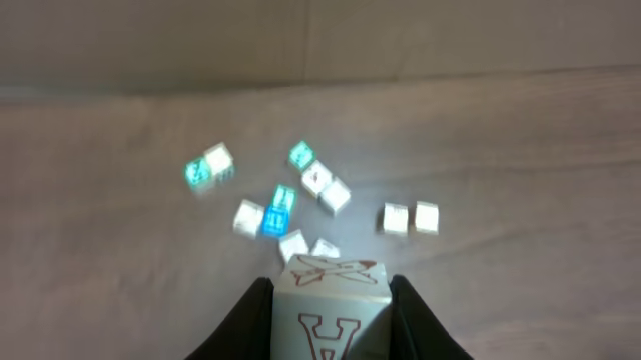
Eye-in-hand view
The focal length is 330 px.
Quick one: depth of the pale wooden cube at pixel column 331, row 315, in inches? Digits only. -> 3.1
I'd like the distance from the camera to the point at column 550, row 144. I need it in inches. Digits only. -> 19.7
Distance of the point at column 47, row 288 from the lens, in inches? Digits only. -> 15.3
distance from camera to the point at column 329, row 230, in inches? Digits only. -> 17.2
